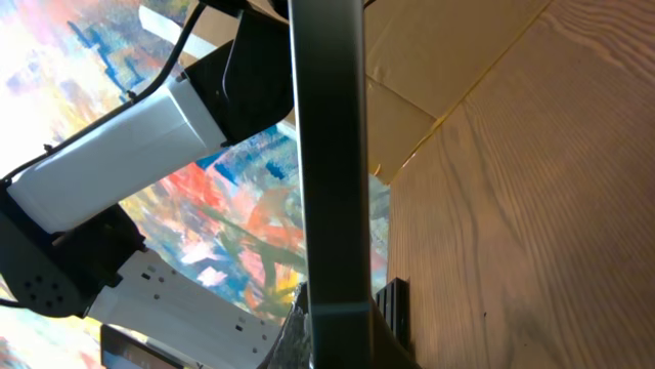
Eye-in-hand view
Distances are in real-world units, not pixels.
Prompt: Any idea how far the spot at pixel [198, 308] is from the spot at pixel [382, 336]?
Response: 0.313 m

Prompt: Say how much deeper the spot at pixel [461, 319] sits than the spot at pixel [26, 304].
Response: 0.130 m

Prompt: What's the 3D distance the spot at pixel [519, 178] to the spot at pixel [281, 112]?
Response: 0.353 m

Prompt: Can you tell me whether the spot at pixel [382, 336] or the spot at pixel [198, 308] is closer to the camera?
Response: The spot at pixel [382, 336]

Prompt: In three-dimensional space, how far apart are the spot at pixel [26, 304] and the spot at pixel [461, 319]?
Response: 0.428 m

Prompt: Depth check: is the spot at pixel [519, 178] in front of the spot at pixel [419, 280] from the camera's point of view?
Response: Yes

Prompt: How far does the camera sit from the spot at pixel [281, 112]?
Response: 0.209 m

